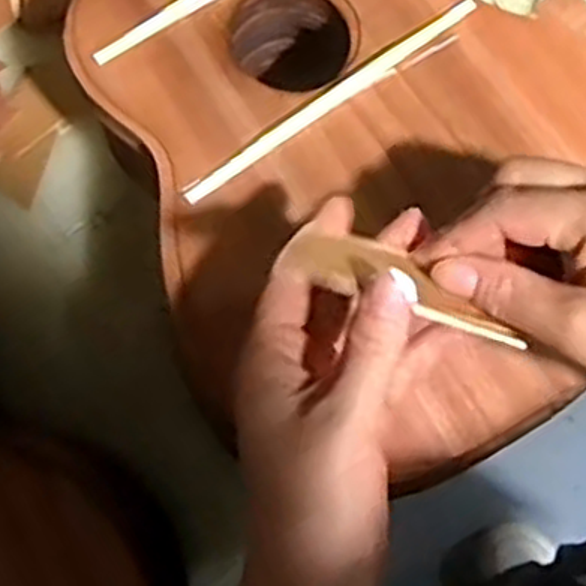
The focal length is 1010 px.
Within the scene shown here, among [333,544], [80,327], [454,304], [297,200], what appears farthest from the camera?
[80,327]

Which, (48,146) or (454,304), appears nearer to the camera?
(454,304)

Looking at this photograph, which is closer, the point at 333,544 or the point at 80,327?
the point at 333,544

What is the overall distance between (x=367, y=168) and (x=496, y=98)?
0.241 ft

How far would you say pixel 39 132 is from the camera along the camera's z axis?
0.615 m

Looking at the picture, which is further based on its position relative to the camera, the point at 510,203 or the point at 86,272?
the point at 86,272

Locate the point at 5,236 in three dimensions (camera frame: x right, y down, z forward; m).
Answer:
(-0.166, -0.034, 0.599)

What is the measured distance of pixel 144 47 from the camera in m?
0.502

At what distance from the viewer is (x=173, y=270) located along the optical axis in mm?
476

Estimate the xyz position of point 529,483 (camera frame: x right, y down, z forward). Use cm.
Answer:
(30.4, 24.3, 130.3)

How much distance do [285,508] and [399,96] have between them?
22.0 centimetres

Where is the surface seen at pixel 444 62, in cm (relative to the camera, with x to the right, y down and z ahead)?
(7.5, -11.5, 49.3)

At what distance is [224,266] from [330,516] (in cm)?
15.6

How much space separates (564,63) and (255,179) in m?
0.164

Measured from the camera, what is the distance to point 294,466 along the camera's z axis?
0.362 metres

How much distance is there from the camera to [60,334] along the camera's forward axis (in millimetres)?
599

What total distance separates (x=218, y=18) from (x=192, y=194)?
94 mm

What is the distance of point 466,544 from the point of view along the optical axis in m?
1.286

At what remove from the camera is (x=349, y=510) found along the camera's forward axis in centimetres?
35.9

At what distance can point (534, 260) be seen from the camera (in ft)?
1.281

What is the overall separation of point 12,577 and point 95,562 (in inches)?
1.45

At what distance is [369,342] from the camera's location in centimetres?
36.5

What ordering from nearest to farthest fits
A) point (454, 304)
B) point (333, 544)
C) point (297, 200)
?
point (333, 544)
point (454, 304)
point (297, 200)
